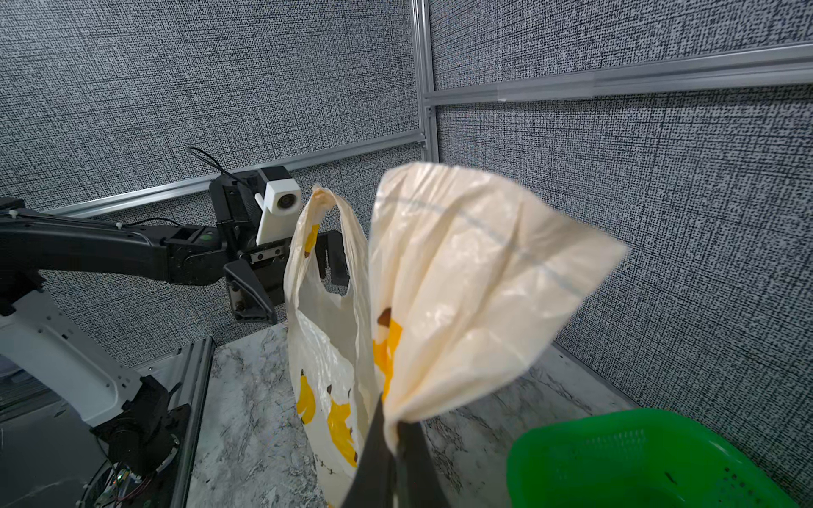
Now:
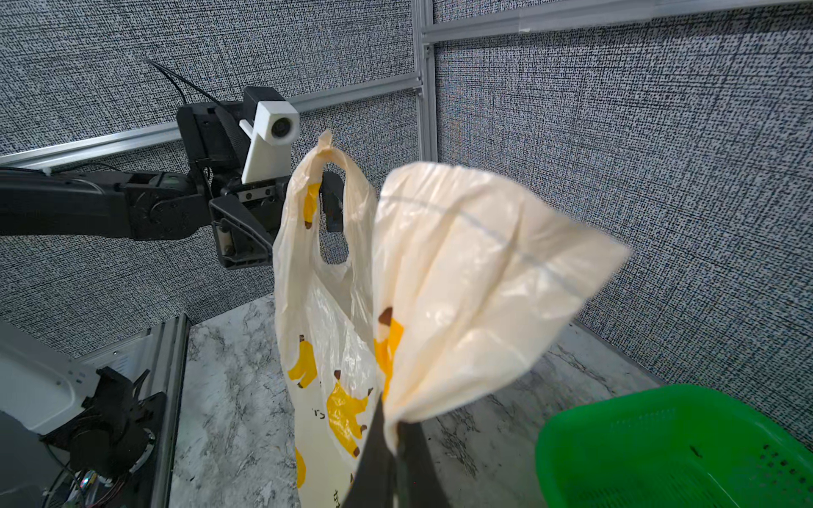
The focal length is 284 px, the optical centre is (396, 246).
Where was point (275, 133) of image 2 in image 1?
moved
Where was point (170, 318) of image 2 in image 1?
[198, 339]
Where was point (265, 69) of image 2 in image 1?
[293, 130]
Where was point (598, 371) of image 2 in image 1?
[586, 401]
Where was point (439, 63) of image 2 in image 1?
[440, 121]
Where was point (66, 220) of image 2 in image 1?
moved
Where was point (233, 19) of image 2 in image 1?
[270, 94]
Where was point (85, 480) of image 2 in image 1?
[118, 477]
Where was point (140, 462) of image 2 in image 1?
[166, 463]
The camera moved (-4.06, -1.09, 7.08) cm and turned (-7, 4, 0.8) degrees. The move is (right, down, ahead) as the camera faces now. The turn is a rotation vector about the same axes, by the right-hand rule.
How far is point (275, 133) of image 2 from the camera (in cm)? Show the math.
Match in image 1: it moved, so can't triangulate
Depth by eye ≈ 25.3 cm
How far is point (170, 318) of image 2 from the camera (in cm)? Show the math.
Match in image 1: (198, 339)
Lens distortion: small
Without the rotation = (198, 339) rotated by (7, -4, -0.8) degrees = (175, 309)
Disparity in y = 309 - 318 = -9 px, too small to triangulate
Depth by eye ≈ 69.9 cm
